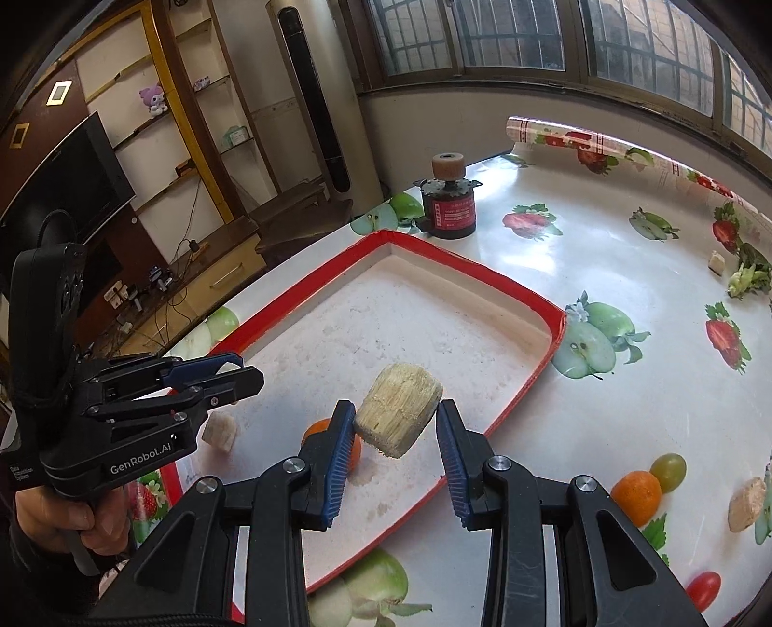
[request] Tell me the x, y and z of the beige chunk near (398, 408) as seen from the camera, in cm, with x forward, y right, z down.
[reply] 11.0, 0.2, 2.9
